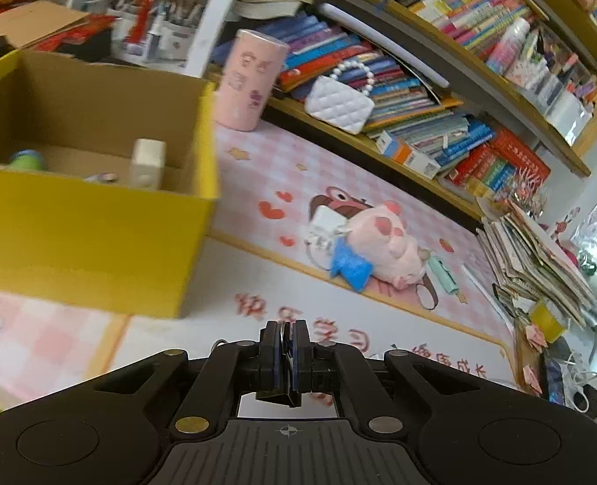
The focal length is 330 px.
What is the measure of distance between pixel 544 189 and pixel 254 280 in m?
0.870

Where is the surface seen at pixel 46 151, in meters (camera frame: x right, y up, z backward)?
(-0.296, 0.109, -0.296)

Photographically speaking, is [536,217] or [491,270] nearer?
[491,270]

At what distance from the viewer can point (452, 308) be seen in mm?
441

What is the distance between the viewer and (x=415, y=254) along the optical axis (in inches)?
14.67

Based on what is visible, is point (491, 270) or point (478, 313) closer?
point (478, 313)

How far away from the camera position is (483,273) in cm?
59.4

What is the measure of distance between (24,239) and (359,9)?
2.356 ft

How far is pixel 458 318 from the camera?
1.417ft

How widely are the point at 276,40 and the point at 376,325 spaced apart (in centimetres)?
45.5

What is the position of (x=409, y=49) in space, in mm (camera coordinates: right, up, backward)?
(252, 436, -624)

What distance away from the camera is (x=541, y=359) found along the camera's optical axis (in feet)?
1.402

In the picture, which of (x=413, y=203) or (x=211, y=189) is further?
(x=413, y=203)

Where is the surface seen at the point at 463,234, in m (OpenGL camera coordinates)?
(0.378, 0.021, -0.692)

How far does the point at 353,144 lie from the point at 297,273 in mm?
409

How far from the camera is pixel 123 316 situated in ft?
0.727

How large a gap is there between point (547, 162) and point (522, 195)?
0.845 ft

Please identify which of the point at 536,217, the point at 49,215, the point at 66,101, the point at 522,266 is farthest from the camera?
the point at 536,217

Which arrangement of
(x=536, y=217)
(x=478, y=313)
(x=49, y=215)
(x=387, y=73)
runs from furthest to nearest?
(x=536, y=217) → (x=387, y=73) → (x=478, y=313) → (x=49, y=215)

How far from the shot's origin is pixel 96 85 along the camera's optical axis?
277 millimetres

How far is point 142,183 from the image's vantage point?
0.307 metres

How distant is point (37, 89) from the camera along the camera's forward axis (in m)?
0.251

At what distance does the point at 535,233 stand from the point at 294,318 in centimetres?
54.3
